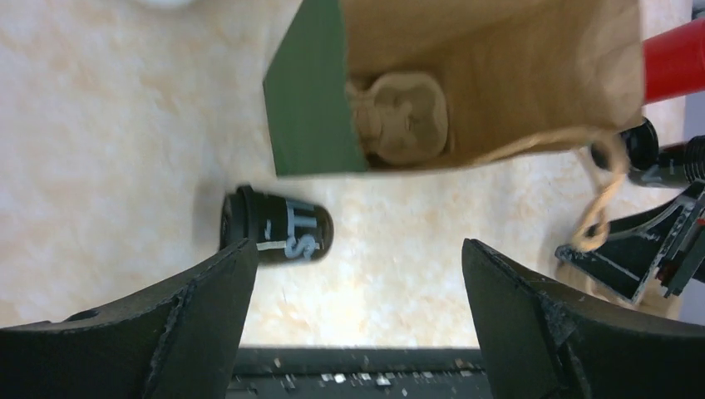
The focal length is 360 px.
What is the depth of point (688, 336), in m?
0.047
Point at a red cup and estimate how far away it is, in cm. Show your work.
Pixel: (674, 50)
Opposite edges: (674, 29), (675, 97)
Span in pixels = sqrt((675 - 674)^2 + (97 - 29)^2) = 68 px
Physical span ≈ 10.1 cm
Distance from the camera = focal length * physical span / span in pixels = 360 * 10.1 / 68 = 53.5 cm
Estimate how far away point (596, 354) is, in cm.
6.5
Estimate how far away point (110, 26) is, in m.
0.361
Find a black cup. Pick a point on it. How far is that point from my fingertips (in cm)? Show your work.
Where the fingertips would meet: pixel (358, 246), depth ≈ 14.9 cm
Black cup: pixel (287, 224), depth ≈ 34.9 cm
Forward = object depth - fingertip depth = 34.9 - 14.9 = 20.0 cm
Right of the fingertips ≈ -6.9 cm
Down from the fingertips ≈ 0.4 cm
Total distance = sqrt(forward^2 + right^2 + down^2) = sqrt(20.0^2 + (-6.9)^2 + 0.4^2) = 21.2 cm
